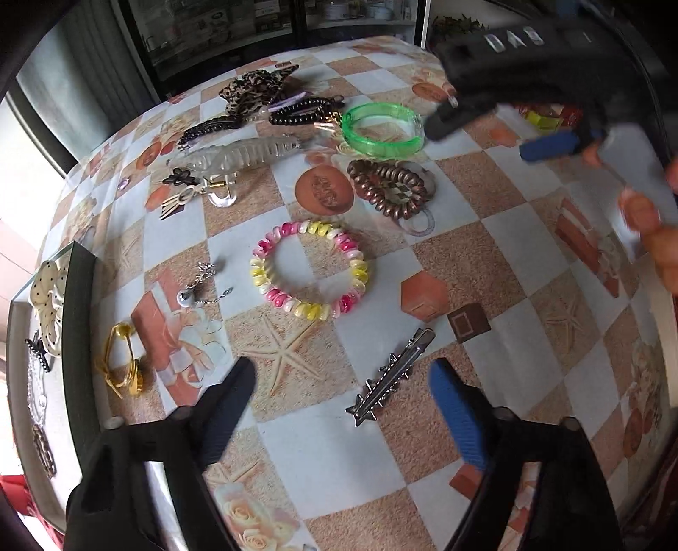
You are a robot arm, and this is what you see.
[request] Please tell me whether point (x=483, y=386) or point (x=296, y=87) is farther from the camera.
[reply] point (x=296, y=87)
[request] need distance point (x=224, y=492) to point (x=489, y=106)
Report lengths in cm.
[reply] 24.3
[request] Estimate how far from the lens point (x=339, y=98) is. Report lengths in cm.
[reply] 21.9
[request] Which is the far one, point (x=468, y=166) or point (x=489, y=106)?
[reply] point (x=468, y=166)
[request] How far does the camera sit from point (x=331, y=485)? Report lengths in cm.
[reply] 11.4
